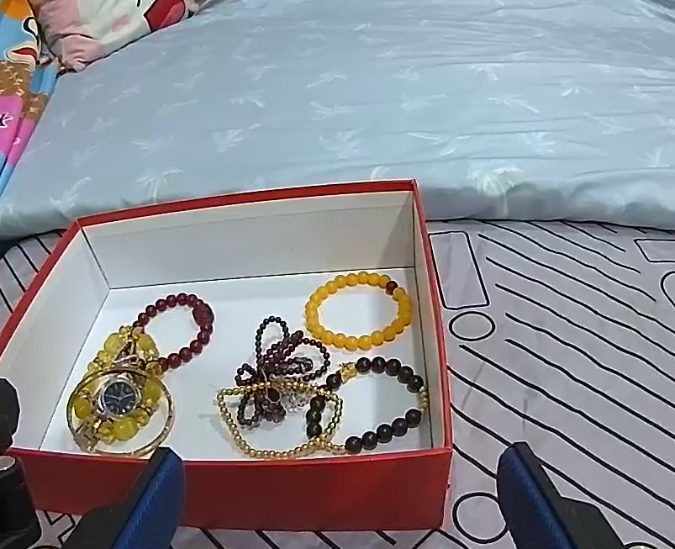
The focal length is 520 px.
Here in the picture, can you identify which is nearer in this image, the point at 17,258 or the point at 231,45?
the point at 17,258

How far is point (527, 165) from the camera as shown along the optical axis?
1.201ft

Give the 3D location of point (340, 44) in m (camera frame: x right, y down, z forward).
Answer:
(0.003, -0.313, 0.660)

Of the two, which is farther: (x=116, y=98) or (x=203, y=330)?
(x=116, y=98)

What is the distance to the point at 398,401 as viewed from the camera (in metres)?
0.261

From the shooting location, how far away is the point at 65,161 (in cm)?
47.5

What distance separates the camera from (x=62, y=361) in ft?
0.972

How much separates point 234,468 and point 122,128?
18.02 inches

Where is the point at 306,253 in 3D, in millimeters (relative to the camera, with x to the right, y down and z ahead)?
(-20, -14, 339)

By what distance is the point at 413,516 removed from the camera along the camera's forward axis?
19.7 cm

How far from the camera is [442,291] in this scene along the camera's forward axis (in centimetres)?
32.2

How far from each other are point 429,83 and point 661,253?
0.297 metres

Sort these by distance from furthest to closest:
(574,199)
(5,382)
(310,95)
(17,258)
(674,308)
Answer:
(310,95), (17,258), (574,199), (674,308), (5,382)

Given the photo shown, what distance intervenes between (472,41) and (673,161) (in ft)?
1.158

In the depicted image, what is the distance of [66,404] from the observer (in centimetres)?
28.3

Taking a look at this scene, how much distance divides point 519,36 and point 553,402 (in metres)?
0.590

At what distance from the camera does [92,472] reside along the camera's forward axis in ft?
0.605

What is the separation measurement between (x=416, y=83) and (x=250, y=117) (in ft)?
0.572

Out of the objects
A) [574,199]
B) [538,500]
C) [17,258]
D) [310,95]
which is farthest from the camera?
[310,95]

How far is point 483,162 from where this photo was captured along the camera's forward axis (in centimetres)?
37.0

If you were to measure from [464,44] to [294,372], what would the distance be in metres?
0.531

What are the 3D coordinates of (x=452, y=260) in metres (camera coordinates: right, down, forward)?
(0.077, -0.010, 0.344)

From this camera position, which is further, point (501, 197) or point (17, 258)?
point (17, 258)
